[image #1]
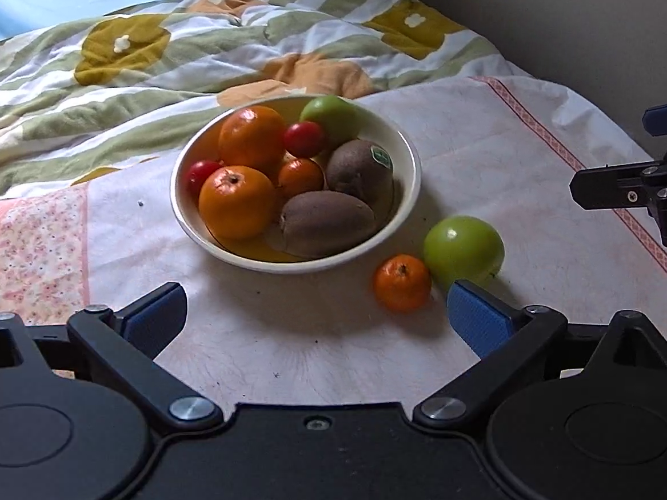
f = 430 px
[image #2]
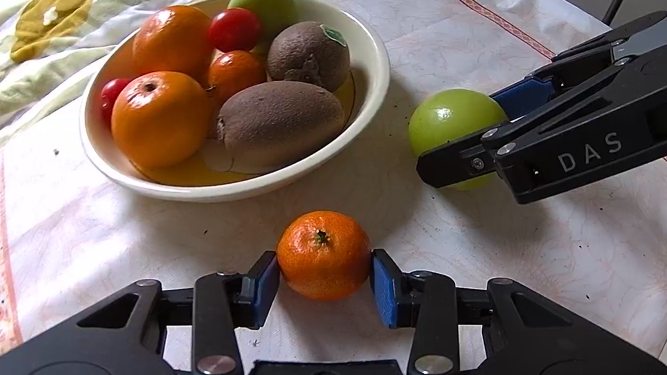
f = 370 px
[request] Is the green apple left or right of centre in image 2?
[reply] Right
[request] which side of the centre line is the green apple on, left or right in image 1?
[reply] Right
